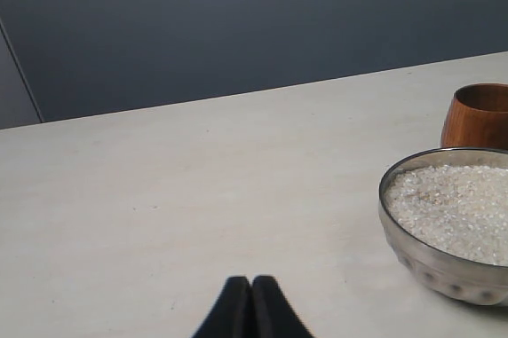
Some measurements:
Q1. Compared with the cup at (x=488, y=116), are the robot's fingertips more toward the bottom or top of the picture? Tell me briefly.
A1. The robot's fingertips are closer to the bottom edge than the cup at (x=488, y=116).

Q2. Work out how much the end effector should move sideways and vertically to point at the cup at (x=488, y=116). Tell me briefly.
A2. You'd go 0.207 meters right and 0.001 meters up.

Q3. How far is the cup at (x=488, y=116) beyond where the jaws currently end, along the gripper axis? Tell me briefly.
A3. I'd say 0.276 meters.

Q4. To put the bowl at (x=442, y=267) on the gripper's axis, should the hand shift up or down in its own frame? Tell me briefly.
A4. Go down.

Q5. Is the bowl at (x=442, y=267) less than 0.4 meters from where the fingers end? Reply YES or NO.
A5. YES

